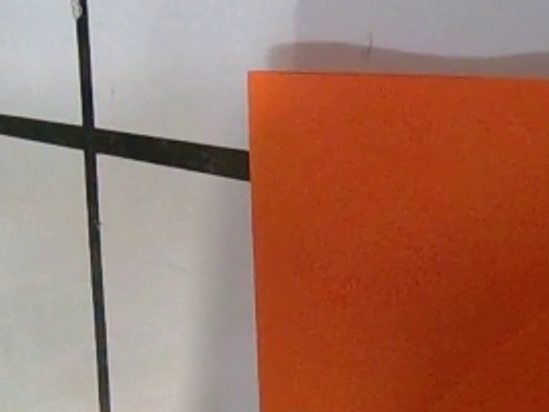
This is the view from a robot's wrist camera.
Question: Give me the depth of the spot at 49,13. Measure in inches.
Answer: 5.6

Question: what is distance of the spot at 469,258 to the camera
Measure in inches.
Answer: 2.9

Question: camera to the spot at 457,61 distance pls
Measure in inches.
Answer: 3.1

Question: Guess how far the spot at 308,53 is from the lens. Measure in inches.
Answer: 3.7

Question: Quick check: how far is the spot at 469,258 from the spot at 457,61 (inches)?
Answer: 0.8

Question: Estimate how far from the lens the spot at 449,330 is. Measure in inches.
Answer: 3.0

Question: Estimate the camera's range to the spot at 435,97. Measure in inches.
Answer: 2.9

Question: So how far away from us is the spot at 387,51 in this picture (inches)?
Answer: 3.3

